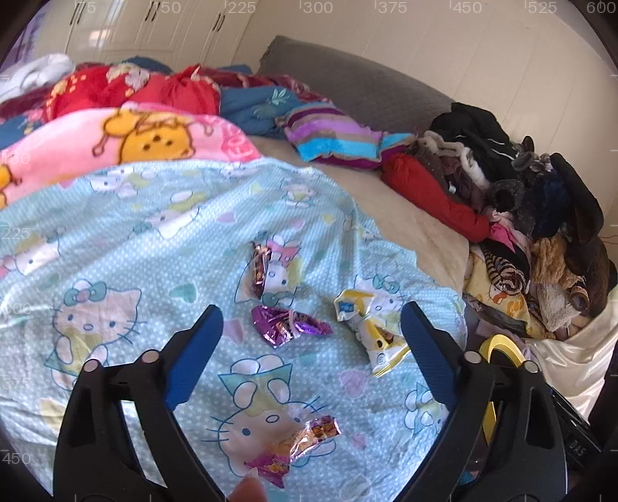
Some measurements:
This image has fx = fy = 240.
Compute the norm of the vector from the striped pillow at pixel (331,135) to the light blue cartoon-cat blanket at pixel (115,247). Approximately 25.3 inches.
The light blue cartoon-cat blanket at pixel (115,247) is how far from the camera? Approximately 7.9 inches.
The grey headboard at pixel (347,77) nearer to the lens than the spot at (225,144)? No.
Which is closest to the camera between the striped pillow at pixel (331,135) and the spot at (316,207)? The spot at (316,207).
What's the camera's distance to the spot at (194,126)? Approximately 14.8 inches.
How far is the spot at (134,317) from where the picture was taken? Approximately 6.7 inches.
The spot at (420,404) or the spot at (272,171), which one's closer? The spot at (420,404).
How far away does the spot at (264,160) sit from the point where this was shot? Approximately 19.4 inches.
